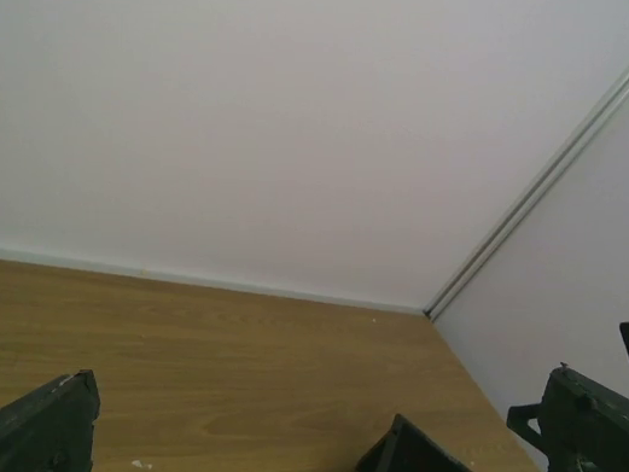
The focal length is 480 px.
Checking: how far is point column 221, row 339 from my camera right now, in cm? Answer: 62.1 centimetres.
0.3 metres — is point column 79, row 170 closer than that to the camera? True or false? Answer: False.
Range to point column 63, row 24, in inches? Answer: 16.8 inches.
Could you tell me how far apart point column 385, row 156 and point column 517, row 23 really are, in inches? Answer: 9.8 inches.
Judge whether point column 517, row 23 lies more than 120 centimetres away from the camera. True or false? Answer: False.
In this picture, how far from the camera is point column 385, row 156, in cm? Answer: 68.6 centimetres.
